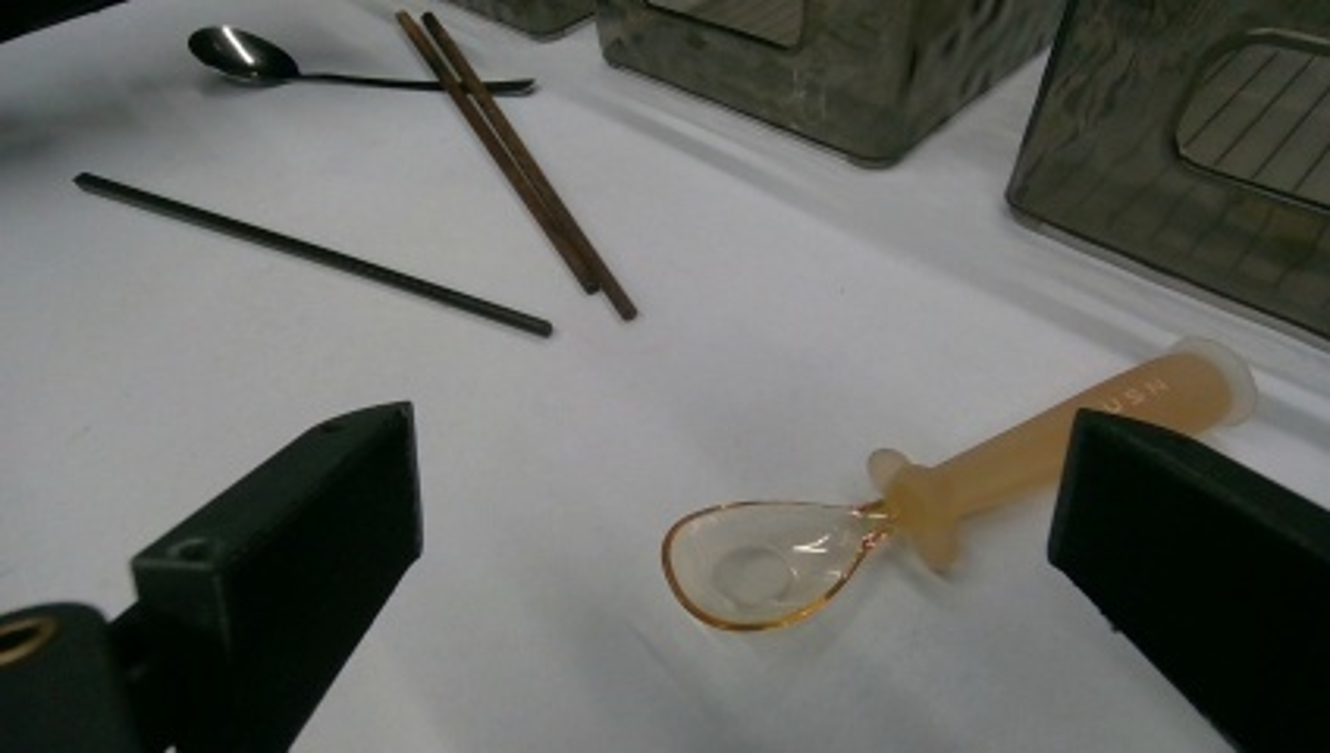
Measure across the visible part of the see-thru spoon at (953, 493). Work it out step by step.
Actual span ≈ 13.8 cm
Edge pixels: (674, 592), (1254, 388)
Apparent span = √((1254 − 674)² + (592 − 388)²) = 615 px
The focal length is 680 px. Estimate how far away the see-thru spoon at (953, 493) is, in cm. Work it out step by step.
Distance = focal length × actual span / apparent span = 680 × 13.8 / 615 = 15.3 cm
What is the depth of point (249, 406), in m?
0.191
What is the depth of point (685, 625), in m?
0.136
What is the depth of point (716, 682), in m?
0.129
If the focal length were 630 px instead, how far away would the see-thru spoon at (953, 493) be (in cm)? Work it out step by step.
Distance = focal length × actual span / apparent span = 630 × 13.8 / 615 = 14.1 cm
